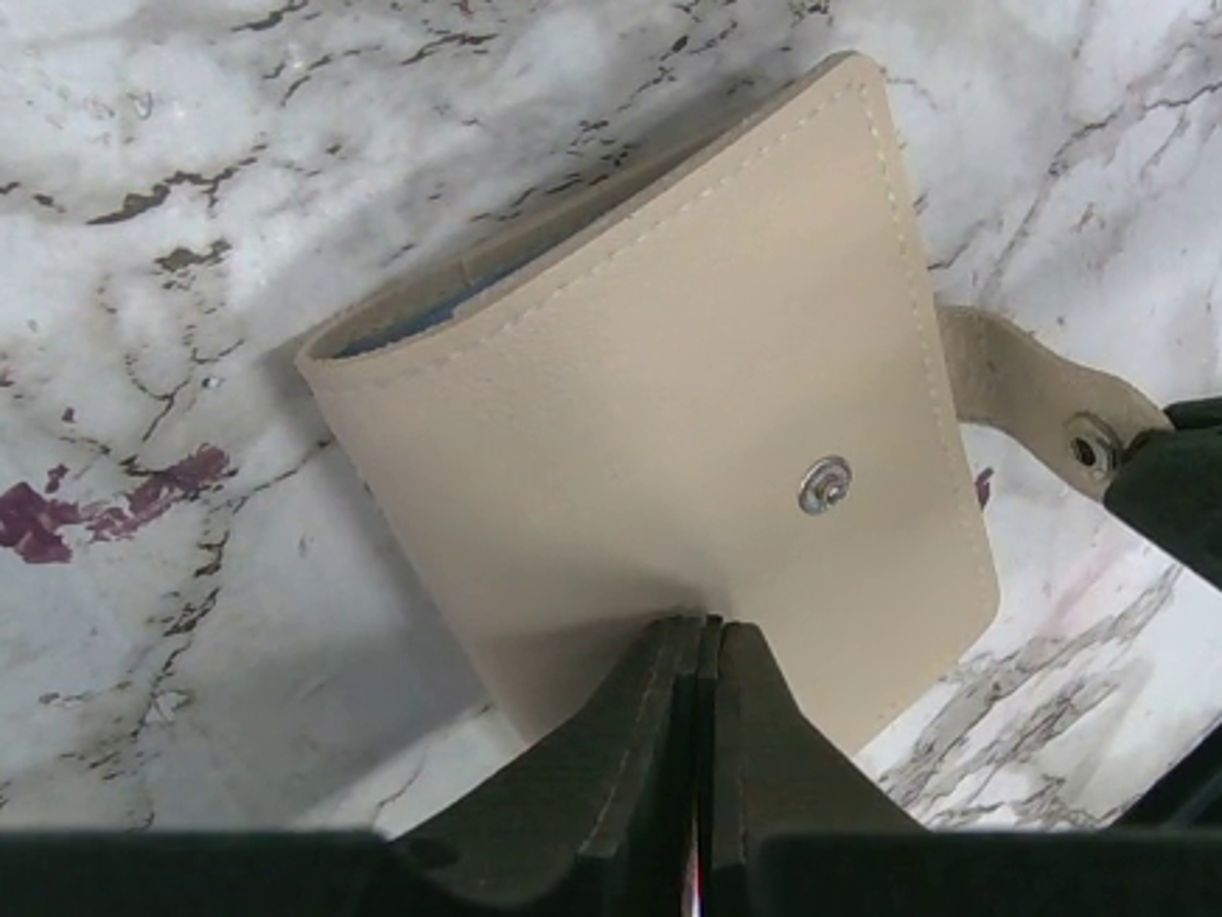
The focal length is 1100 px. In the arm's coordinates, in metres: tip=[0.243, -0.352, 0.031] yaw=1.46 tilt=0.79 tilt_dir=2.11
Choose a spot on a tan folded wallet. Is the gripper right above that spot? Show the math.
Tan folded wallet: pixel (660, 438)
Spot straight below the gripper: (632, 597)
Gap right in the image ≈ -0.008 m, after correcting for the viewing angle (in raw pixels, the point is right of the landing spot)
Gap up in the image ≈ 0.033 m
Image right, in the arm's axes = (cos(yaw), sin(yaw)) = (cos(1.46), sin(1.46)) = (0.111, 0.994)
Image up, in the arm's axes = (-sin(yaw), cos(yaw)) = (-0.994, 0.111)
Move = gap right × image right + gap up × image up = -0.008 × (0.111, 0.994) + 0.033 × (-0.994, 0.111) = (-0.034, -0.004) m
Goal = tip + move = (0.243, -0.352) + (-0.034, -0.004) = (0.209, -0.356) m
Length of the move = √((-0.034)² + (-0.004)²) = 0.034 m
Lined up (within 0.02 m)? 0.034 ≥ 0.02, so no
